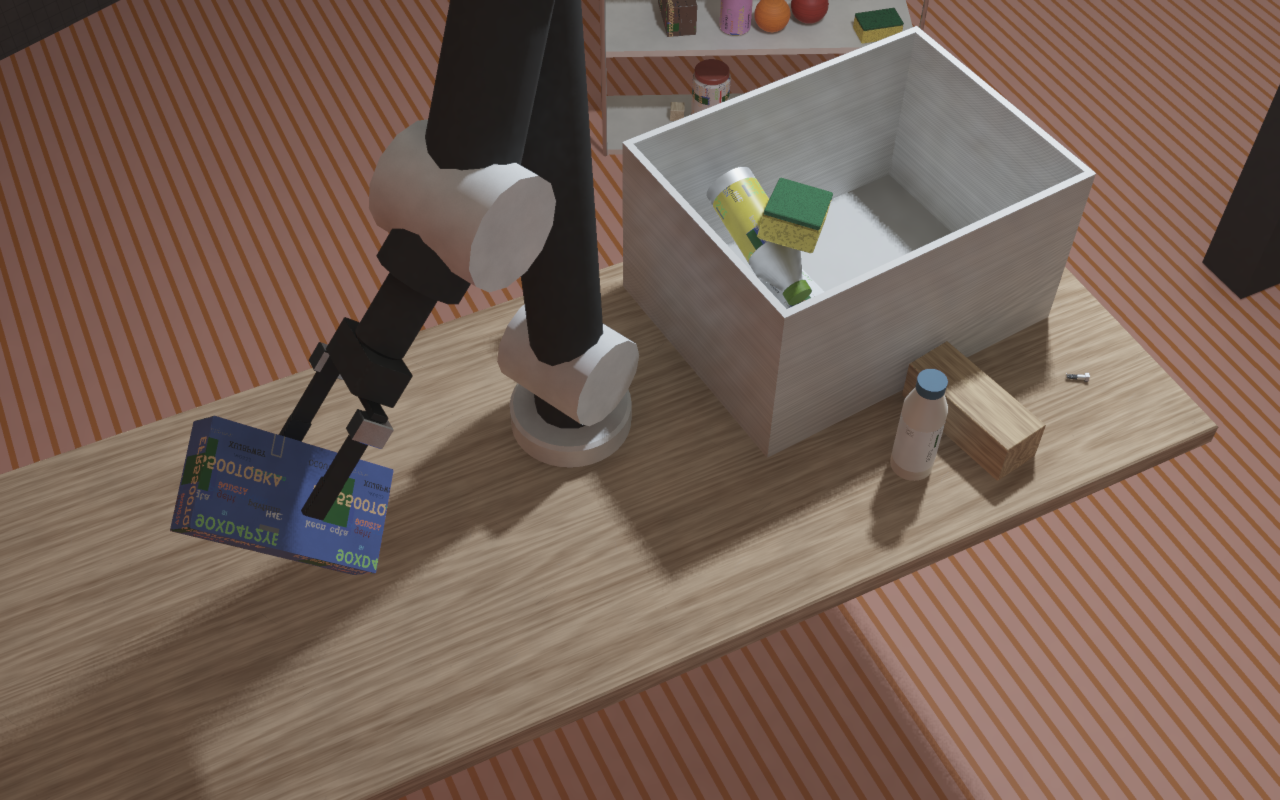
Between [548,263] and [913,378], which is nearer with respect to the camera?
[548,263]

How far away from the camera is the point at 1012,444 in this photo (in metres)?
1.477

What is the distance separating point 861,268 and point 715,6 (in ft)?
4.956

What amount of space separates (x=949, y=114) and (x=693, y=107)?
1.540 meters

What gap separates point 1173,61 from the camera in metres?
3.394

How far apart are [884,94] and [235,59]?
2.132 meters

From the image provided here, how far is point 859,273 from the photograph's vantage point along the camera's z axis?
170.6 centimetres

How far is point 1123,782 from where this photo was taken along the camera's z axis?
2225 millimetres

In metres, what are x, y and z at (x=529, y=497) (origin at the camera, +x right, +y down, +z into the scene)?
(-0.116, 0.102, 1.496)

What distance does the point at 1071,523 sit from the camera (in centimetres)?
253.8

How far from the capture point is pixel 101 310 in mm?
2852

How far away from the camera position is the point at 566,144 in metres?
1.203

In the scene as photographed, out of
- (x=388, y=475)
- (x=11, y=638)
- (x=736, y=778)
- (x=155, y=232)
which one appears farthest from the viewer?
(x=155, y=232)

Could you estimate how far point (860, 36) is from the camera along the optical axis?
9.746 ft

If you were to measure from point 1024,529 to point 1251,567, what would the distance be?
0.390m

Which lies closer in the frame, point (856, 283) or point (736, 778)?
point (856, 283)

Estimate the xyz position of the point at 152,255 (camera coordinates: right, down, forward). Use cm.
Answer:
(-100.9, -29.9, 295.2)
